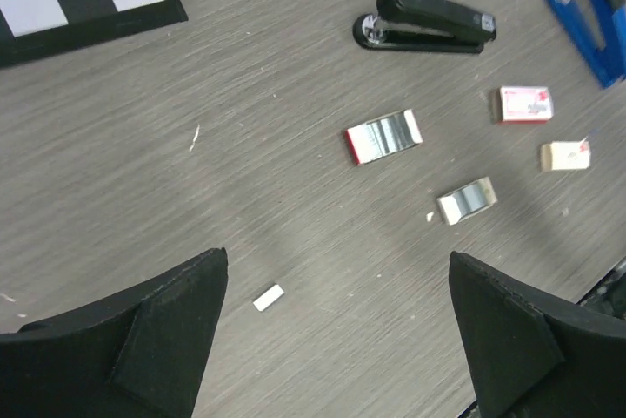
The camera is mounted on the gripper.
Lining my fingers up with the stapler near (421, 19) takes a sideways move of 8 centimeters right.
The forward distance from the fingertips along the approach axis to the stapler near (421, 19) is 28 centimeters.
